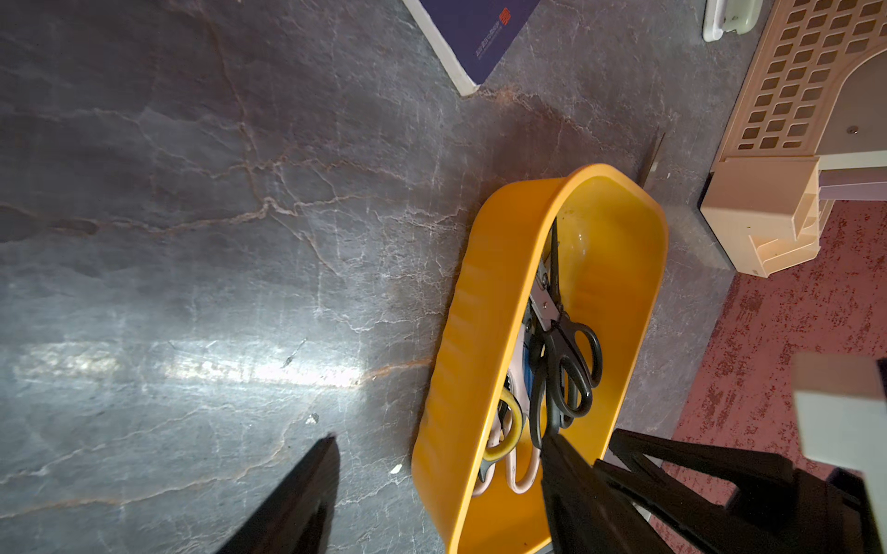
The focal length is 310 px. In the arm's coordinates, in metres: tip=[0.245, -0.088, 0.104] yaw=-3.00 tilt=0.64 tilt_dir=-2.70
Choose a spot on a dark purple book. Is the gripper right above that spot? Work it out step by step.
Dark purple book: at (469, 29)
Where the gripper would land: (340, 331)
Error right in the image ≈ 0.075 m
Error up in the image ≈ 0.141 m
Image right, in the arm's axes = (cos(yaw), sin(yaw)) = (cos(-3.00), sin(-3.00)) = (-0.990, -0.141)
Image up, in the arm's axes = (-sin(yaw), cos(yaw)) = (0.141, -0.990)
Move = error right * image right + error up * image up = 0.075 * (-0.990, -0.141) + 0.141 * (0.141, -0.990) = (-0.054, -0.150) m
Goal = tip + move = (0.245, -0.088) + (-0.054, -0.150) = (0.191, -0.238) m
Distance to move = sqrt((-0.054)^2 + (-0.150)^2) = 0.159 m
Lined up (within 0.02 m)? 0.159 >= 0.02, so no
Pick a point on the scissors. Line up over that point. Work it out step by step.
Scissors: at (565, 379)
Where the gripper would land: (340, 331)
Error right in the image ≈ 0.160 m
Error up in the image ≈ -0.070 m
Image right, in the arm's axes = (cos(yaw), sin(yaw)) = (cos(-3.00), sin(-3.00)) = (-0.990, -0.141)
Image up, in the arm's axes = (-sin(yaw), cos(yaw)) = (0.141, -0.990)
Move = error right * image right + error up * image up = 0.160 * (-0.990, -0.141) + (-0.070) * (0.141, -0.990) = (-0.168, 0.047) m
Goal = tip + move = (0.245, -0.088) + (-0.168, 0.047) = (0.077, -0.041) m
Distance to move = sqrt((-0.168)^2 + 0.047^2) = 0.174 m
Already lined up (within 0.02 m)? 0.174 >= 0.02, so no
